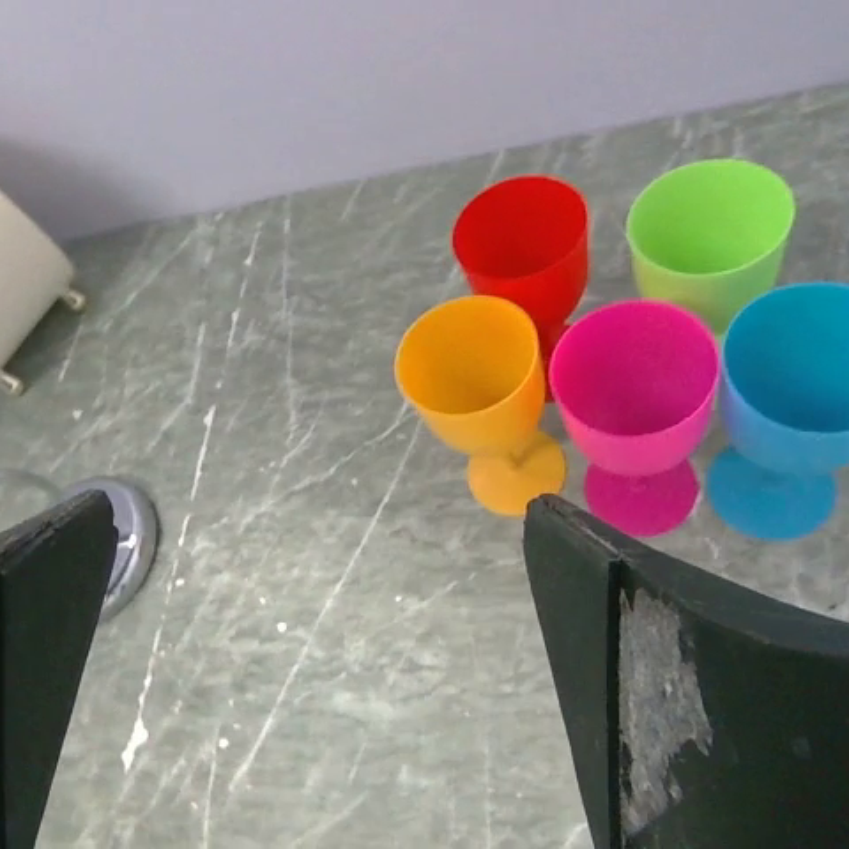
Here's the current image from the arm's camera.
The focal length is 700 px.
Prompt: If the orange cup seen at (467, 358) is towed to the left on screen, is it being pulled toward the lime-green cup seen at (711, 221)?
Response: no

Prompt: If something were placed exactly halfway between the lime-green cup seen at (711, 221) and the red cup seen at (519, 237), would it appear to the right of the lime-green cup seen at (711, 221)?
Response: no

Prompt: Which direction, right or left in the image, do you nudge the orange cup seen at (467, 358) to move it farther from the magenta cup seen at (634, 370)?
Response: left

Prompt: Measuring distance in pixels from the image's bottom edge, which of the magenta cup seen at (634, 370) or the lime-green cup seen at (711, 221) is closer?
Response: the magenta cup

